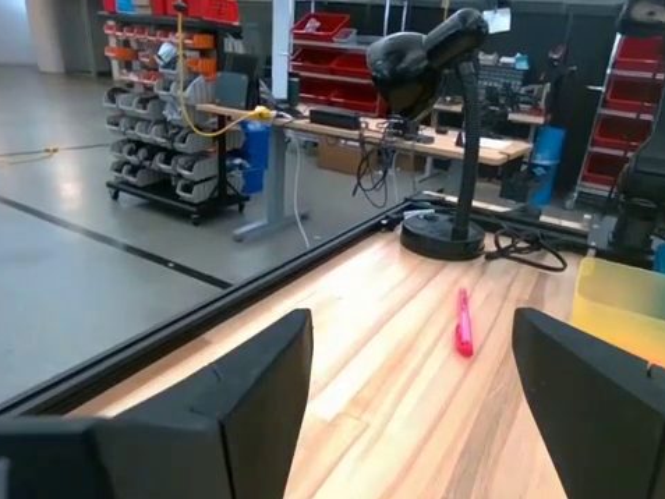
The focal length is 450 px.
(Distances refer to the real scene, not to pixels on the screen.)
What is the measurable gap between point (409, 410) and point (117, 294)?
7.119 ft

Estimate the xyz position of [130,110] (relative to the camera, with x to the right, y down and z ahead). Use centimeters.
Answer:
(-135.4, -93.6, 318.2)

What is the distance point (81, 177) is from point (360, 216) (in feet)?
7.864

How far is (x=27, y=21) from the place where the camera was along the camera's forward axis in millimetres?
6627

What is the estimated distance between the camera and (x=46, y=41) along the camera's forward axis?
6768mm

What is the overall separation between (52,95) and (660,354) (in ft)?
25.299

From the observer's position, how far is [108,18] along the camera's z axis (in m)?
3.165

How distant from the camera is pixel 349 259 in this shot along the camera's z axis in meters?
0.603

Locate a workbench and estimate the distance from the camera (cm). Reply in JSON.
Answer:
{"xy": [292, 127], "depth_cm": 242.0}

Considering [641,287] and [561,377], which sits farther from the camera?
[641,287]

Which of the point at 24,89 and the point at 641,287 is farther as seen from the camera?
the point at 24,89

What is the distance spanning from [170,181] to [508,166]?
7.753 ft

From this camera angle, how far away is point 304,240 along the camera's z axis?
3.010 metres

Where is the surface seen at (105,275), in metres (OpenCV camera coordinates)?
(-1.149, 0.132, 2.407)

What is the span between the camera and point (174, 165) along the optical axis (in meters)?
3.111

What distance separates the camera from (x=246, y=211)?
350.0cm

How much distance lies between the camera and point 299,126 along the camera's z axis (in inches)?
94.49

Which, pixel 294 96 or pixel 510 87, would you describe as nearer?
pixel 294 96
